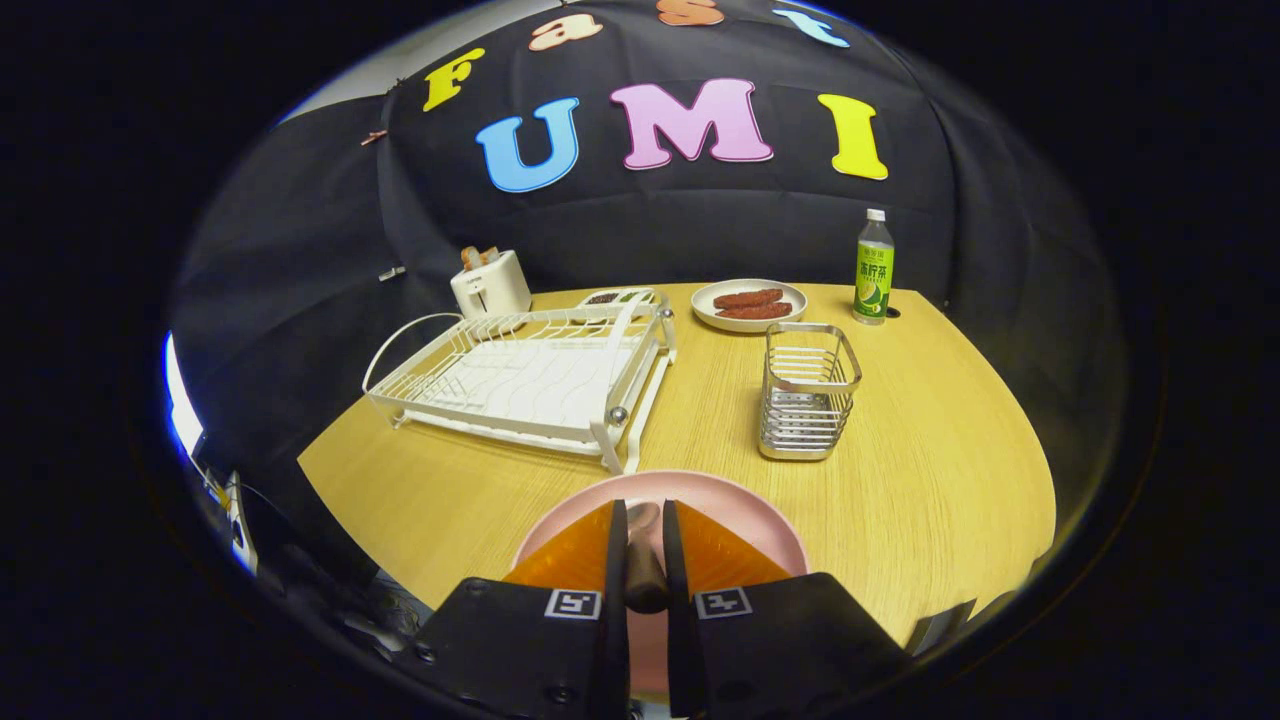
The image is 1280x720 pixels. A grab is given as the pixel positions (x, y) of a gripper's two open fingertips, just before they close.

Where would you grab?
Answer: [[757, 384], [857, 392]]

